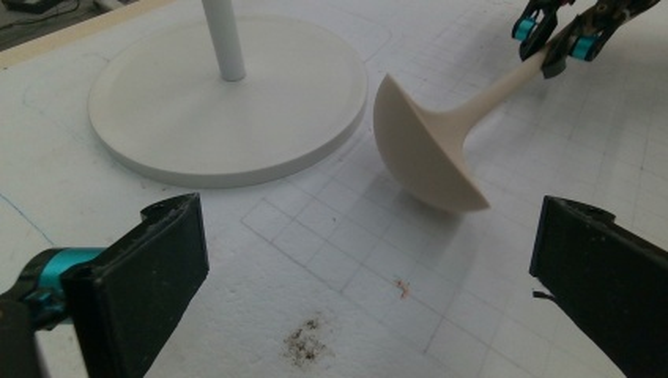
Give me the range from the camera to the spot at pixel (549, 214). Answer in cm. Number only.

9.0

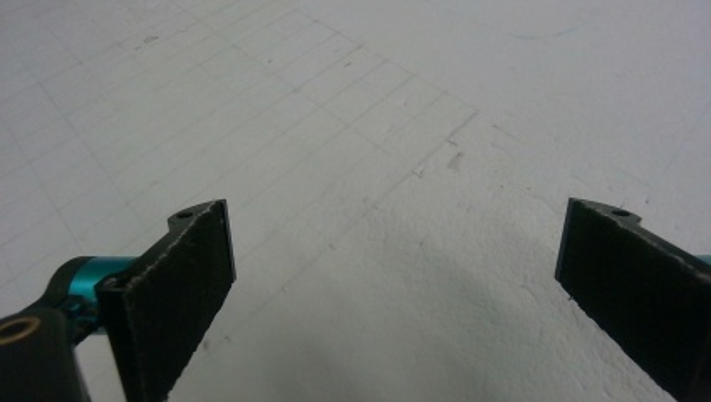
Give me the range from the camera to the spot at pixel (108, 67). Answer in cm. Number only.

20.8

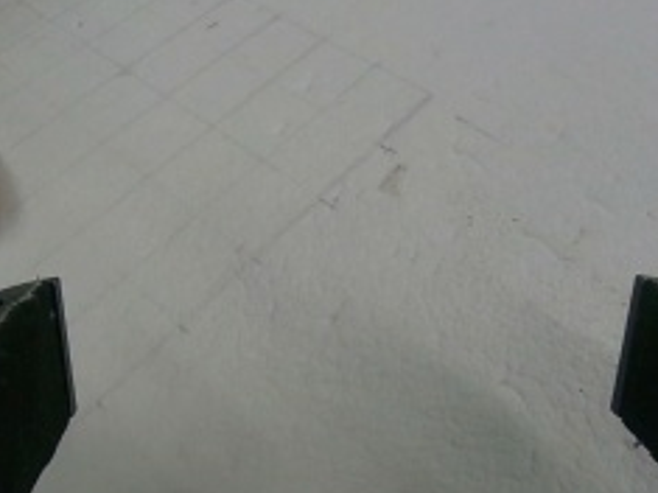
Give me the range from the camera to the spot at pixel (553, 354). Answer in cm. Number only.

13.0

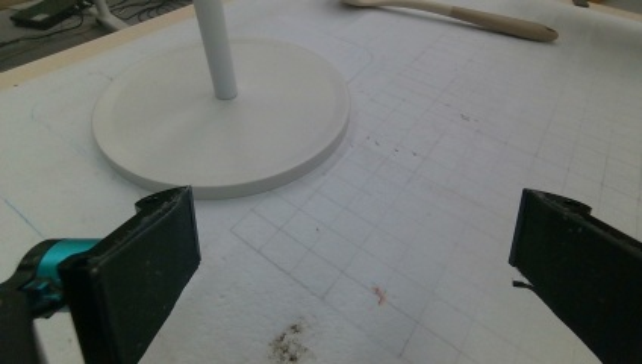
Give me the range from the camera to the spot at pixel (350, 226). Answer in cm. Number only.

21.2

